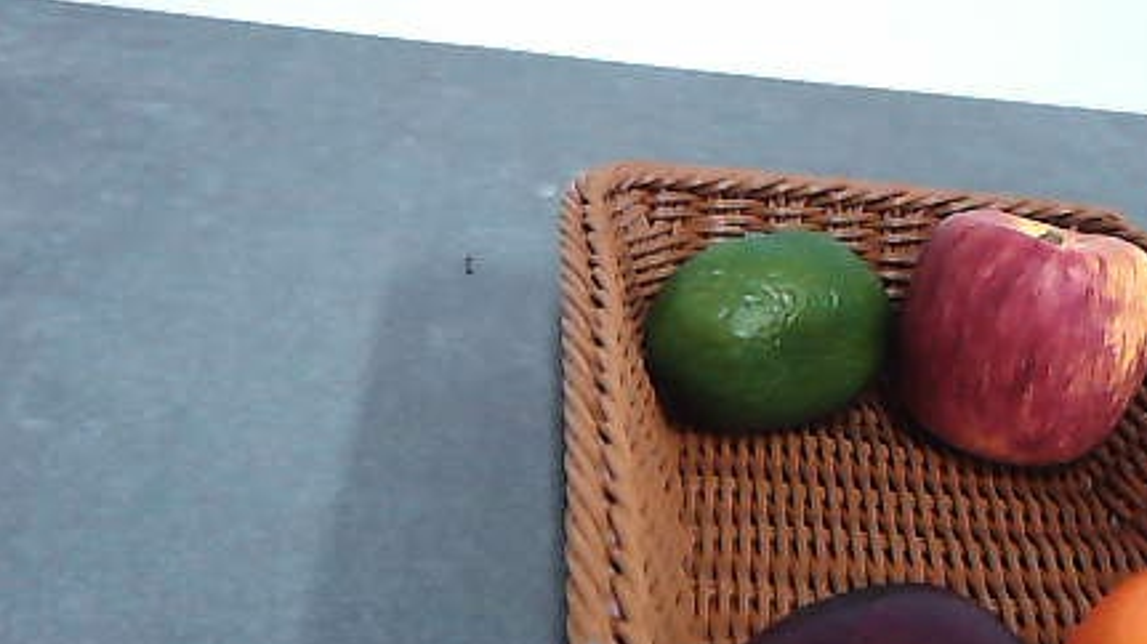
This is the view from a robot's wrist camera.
**Question:** Measured side to side, is the red apple seen at [1031, 318] larger than 10 centimeters?
**Answer:** No

**Question:** Depth to the basket seen at [701, 536], please.
**Answer:** About 32.1 centimeters

